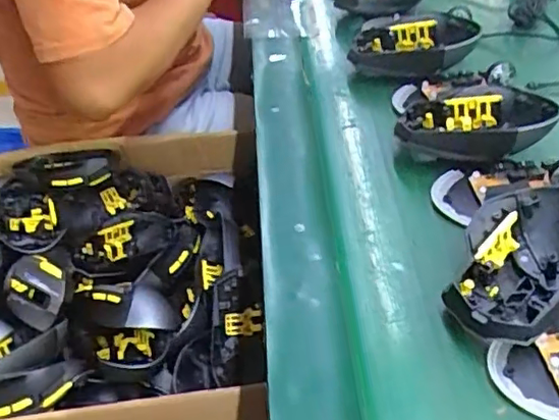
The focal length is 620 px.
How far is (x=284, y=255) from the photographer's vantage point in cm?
42.1

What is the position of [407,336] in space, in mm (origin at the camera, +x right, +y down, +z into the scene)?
(78, 77, 375)

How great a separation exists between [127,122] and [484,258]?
56.0cm

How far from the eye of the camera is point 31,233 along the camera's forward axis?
2.238ft

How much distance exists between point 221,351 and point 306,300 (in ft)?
0.607

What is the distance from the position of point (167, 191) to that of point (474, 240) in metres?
0.459

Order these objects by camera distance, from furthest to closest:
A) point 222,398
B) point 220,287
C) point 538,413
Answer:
point 220,287
point 222,398
point 538,413

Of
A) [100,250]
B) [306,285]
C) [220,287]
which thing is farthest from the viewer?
[100,250]

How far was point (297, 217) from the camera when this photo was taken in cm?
44.8

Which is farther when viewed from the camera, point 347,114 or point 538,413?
point 347,114

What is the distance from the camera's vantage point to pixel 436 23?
573 mm

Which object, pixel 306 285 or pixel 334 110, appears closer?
pixel 306 285

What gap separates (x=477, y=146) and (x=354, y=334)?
177 mm

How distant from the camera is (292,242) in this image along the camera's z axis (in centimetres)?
43.1

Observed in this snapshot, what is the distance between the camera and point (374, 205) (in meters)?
0.460

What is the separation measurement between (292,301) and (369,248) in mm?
69

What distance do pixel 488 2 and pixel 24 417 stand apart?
2.092 feet

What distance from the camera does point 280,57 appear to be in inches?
24.22

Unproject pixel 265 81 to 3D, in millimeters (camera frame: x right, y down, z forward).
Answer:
(-14, -123, 588)

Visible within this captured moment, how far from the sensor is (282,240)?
43.2cm

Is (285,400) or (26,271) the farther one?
(26,271)

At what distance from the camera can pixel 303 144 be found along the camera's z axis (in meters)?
0.511

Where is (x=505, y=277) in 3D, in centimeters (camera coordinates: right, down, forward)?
(14.4, 4.3, 39.0)
